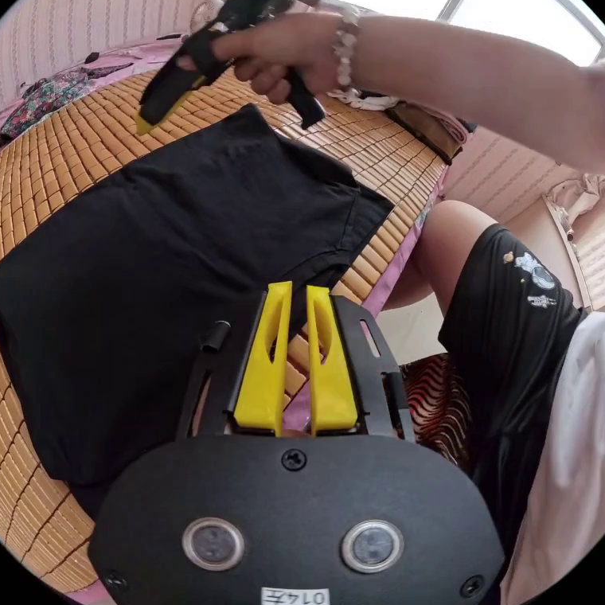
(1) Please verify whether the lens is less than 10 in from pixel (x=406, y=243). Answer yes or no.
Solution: no
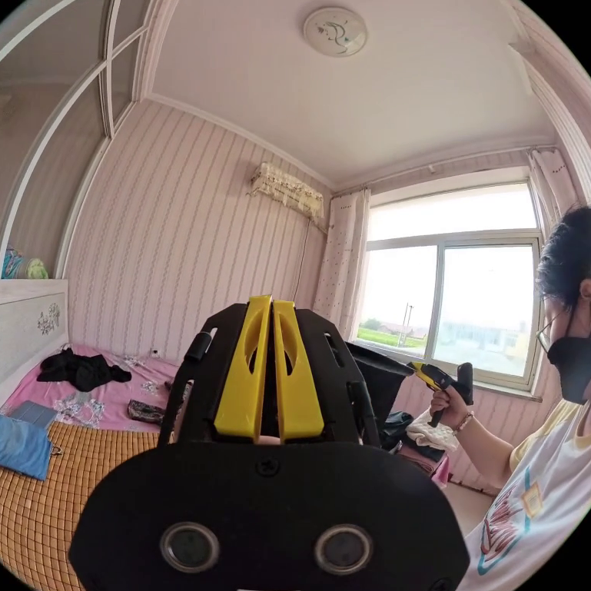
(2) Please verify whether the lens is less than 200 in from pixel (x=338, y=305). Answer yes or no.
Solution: yes
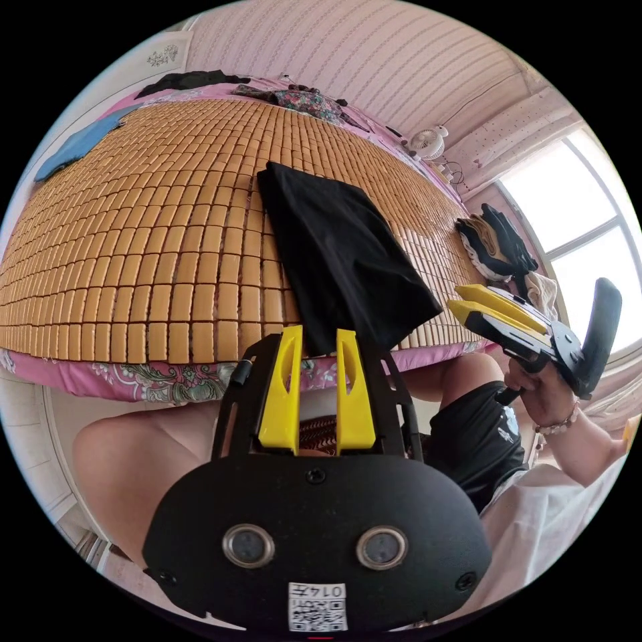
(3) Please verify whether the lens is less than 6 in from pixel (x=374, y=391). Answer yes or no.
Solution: yes
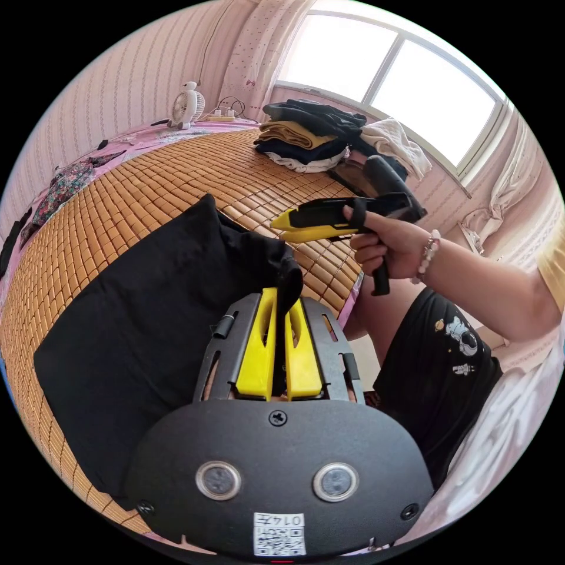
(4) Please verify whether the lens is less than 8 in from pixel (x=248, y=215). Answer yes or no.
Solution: no
